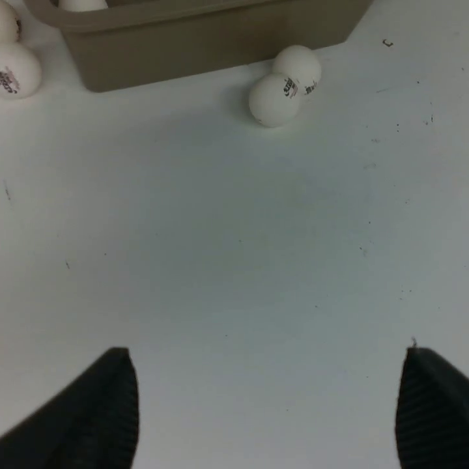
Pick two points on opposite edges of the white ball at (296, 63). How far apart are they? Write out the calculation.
True span ≈ 3.8 cm
Edge pixels: (280, 52), (319, 80)
Apparent span = √((319 - 280)² + (80 - 52)²) = 48 px
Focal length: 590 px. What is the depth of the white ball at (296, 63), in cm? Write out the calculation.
Distance from the camera = focal length · true span / apparent span = 590 · 3.8 / 48 = 46.7 cm
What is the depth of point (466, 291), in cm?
40.7
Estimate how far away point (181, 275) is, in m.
0.378
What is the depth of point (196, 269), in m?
0.382
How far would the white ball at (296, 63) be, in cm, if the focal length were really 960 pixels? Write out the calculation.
Distance from the camera = focal length · true span / apparent span = 960 · 3.8 / 48 = 76.0 cm
